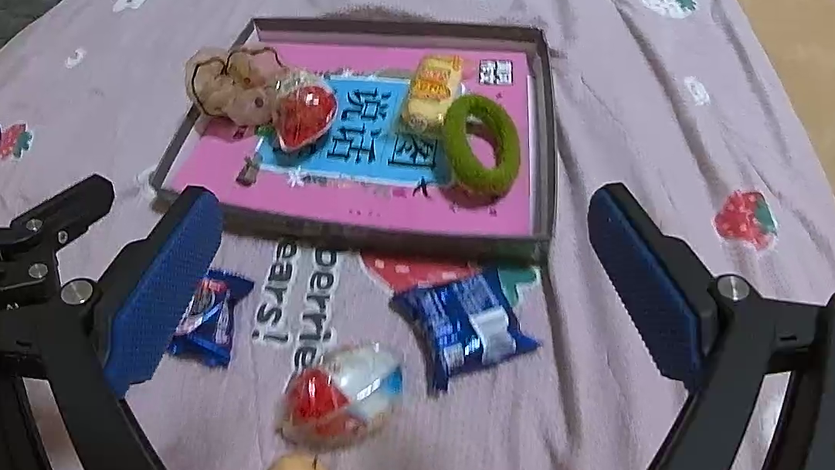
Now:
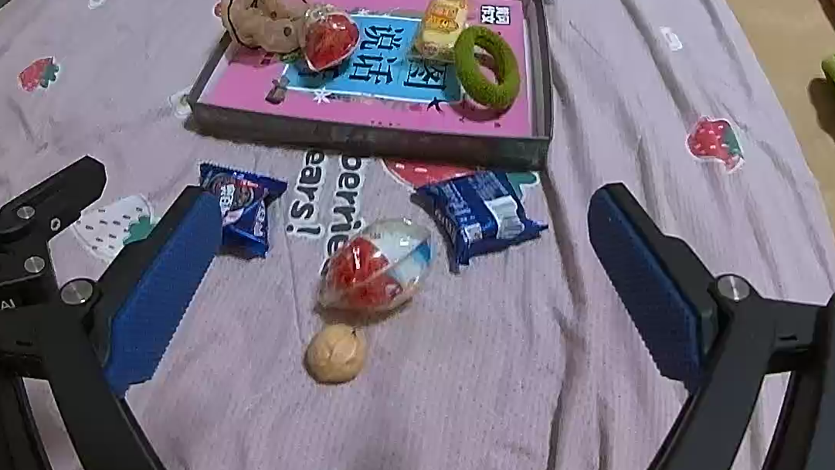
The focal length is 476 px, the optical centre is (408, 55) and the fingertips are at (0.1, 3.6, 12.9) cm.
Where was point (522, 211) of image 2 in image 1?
[515, 323]
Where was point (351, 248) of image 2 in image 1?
[308, 381]
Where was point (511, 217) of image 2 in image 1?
[500, 335]
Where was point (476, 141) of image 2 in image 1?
[465, 238]
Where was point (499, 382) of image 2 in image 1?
out of view
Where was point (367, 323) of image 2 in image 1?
[332, 450]
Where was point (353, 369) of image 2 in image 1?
out of view
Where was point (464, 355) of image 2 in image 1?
out of view
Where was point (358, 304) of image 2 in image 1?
[317, 438]
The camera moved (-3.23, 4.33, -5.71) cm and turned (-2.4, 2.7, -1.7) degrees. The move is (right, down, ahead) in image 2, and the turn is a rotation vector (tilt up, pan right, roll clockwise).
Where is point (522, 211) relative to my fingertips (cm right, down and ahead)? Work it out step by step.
In image 1: (515, 323)
Lens distortion: too large to triangulate
Depth ~ 31.1 cm
Right of the camera ~ 7.9 cm
Down from the camera ~ 10.8 cm
From the fingertips = (right, down, depth) - fingertips = (7.9, 10.8, 31.1) - (0.1, 3.6, 12.9) = (7.8, 7.2, 18.2) cm
Between the fingers? no
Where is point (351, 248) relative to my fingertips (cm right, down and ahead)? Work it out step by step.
In image 1: (308, 381)
Lens distortion: too large to triangulate
Depth ~ 25.4 cm
Right of the camera ~ -3.2 cm
Down from the camera ~ 11.0 cm
From the fingertips = (right, down, depth) - fingertips = (-3.2, 11.0, 25.4) - (0.1, 3.6, 12.9) = (-3.3, 7.4, 12.5) cm
Between the fingers? no
